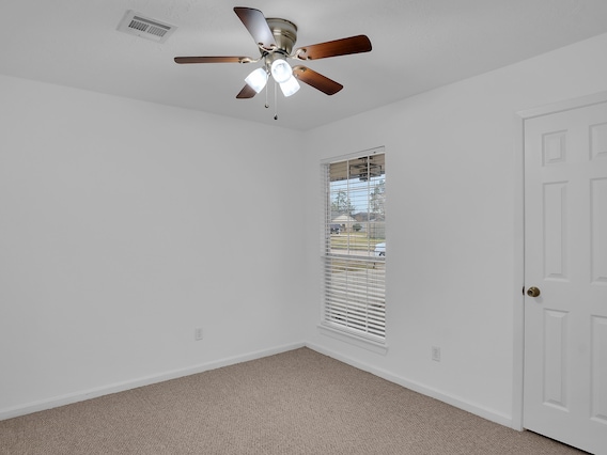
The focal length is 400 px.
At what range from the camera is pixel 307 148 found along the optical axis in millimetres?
4684

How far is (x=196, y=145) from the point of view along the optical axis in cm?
387

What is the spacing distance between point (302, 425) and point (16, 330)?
7.39ft

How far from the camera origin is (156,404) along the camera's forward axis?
3.18 metres

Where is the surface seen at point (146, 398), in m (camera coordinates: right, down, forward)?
(-1.29, 1.41, 3.28)

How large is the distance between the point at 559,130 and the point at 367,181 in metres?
1.74

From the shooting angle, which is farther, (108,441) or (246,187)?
(246,187)

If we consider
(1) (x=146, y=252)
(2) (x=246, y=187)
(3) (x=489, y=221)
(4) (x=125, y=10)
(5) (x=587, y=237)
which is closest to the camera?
(4) (x=125, y=10)

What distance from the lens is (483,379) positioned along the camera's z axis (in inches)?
120

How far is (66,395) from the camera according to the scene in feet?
10.4

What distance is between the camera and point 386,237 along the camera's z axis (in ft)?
12.3

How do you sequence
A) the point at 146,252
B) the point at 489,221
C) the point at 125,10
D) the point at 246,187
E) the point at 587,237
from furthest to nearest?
the point at 246,187, the point at 146,252, the point at 489,221, the point at 587,237, the point at 125,10

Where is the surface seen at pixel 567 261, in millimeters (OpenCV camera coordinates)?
(1684, 214, 2629)

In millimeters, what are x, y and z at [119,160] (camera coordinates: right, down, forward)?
(-1597, -578, 3432)

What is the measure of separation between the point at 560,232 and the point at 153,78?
304cm

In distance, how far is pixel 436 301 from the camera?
3.37 metres

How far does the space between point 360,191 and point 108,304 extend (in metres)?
2.58

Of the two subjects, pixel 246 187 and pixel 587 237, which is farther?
pixel 246 187

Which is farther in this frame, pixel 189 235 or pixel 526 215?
pixel 189 235

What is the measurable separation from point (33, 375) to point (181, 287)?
1313mm

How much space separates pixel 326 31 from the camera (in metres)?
2.30

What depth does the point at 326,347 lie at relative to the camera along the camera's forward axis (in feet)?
14.6

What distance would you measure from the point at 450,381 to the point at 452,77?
2379 millimetres
